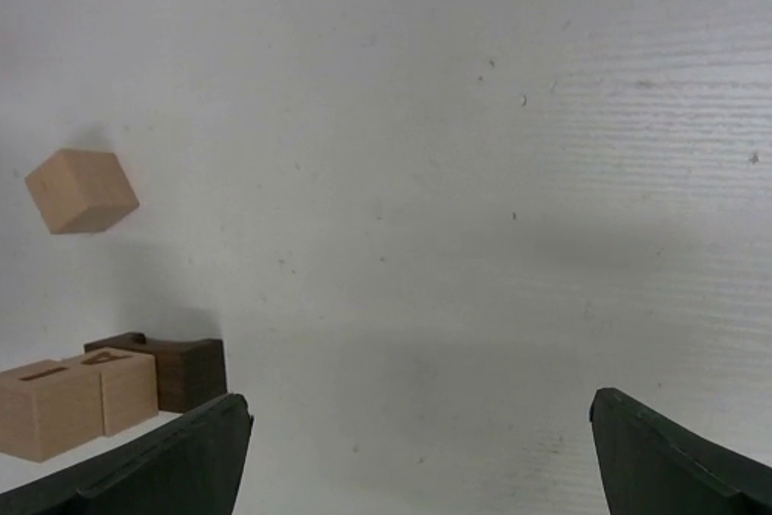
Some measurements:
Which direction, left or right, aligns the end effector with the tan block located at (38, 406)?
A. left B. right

A.

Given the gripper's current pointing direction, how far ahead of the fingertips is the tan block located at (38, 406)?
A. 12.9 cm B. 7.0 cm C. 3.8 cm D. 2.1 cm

C.

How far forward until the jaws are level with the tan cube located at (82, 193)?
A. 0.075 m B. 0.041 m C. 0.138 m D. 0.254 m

C.

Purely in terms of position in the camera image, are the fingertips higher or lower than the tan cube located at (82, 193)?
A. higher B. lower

B.

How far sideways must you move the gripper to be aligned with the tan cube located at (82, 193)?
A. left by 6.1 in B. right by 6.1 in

A.

